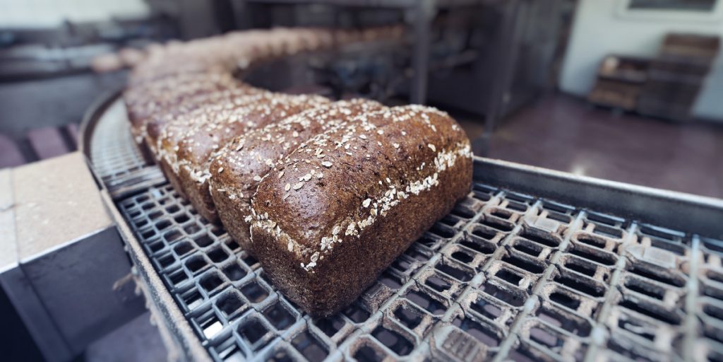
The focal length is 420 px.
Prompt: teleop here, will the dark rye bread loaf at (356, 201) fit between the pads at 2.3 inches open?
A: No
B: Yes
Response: A

